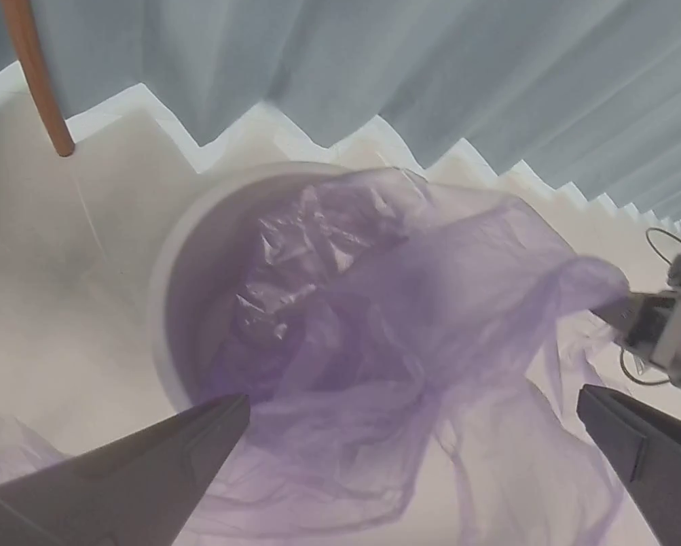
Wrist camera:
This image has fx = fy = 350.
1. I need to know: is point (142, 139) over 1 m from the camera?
no
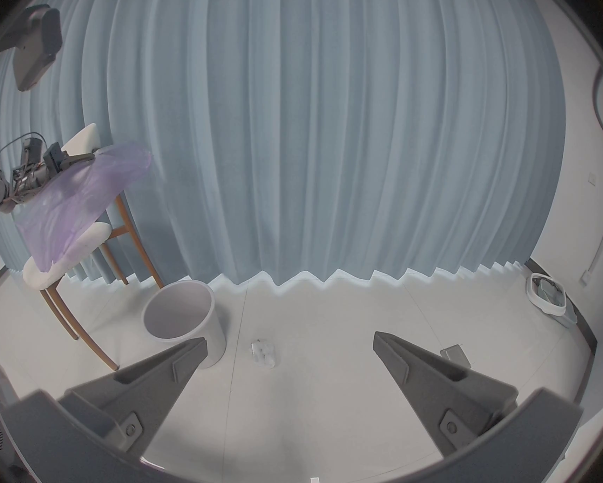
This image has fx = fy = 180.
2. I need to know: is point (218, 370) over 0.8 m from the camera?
no
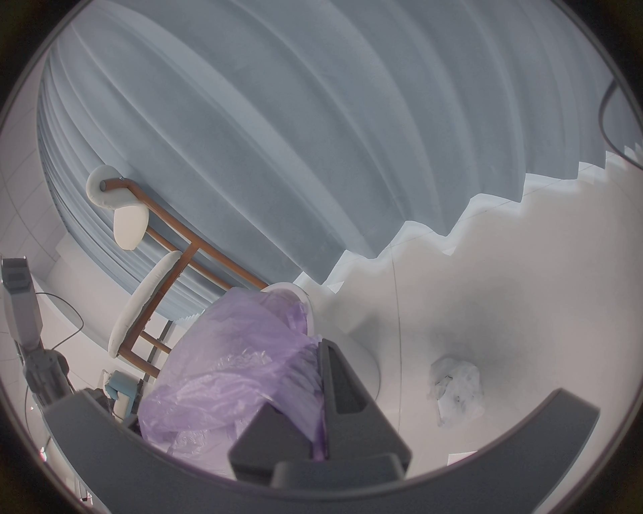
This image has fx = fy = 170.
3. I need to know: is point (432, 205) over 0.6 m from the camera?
no
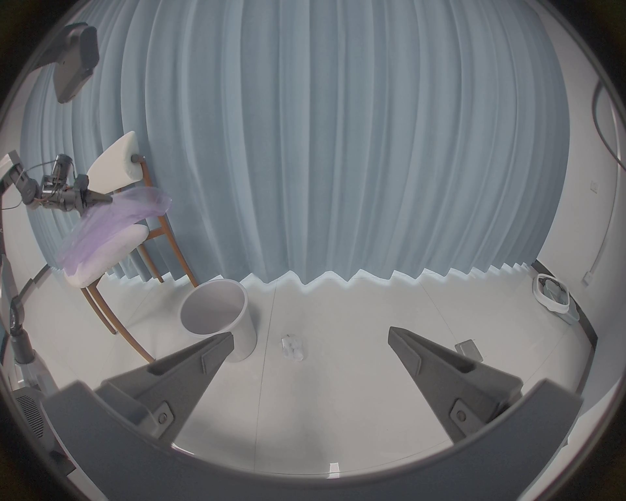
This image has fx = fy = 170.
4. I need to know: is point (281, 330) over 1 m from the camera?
no
